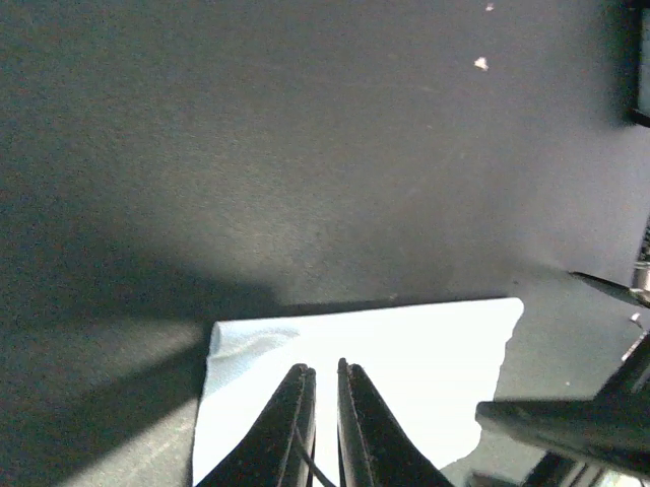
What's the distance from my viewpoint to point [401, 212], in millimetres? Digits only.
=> 127
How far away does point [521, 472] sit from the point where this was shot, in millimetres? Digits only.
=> 223
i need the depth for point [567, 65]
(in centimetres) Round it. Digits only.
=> 17
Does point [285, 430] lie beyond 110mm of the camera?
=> No.
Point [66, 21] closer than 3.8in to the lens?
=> Yes.
